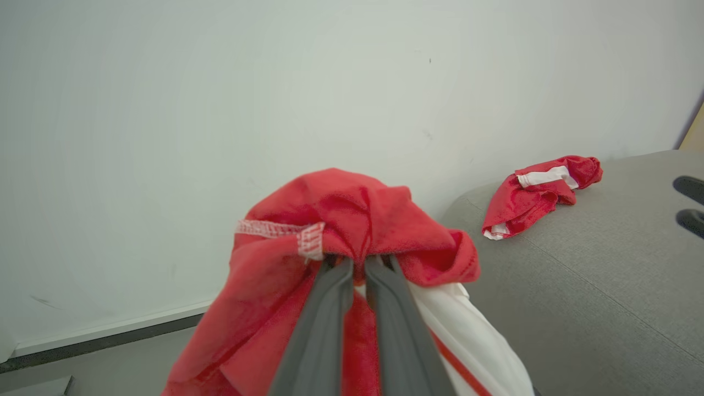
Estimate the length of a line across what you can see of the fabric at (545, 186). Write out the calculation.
Physical span ≈ 24.5 cm
Edge pixels: (484, 219), (597, 159)
Span in the image = √((597 - 484)² + (219 - 159)²) = 128 px
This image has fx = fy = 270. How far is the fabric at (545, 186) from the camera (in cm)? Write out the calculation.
Distance from the camera = focal length · physical span / span in the image = 270 · 24.5 / 128 = 51.7 cm
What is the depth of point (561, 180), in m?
0.498
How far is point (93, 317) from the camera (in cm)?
58.9
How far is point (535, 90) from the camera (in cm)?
73.0
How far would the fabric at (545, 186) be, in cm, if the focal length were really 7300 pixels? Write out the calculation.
Distance from the camera = focal length · physical span / span in the image = 7300 · 24.5 / 128 = 1397.3 cm
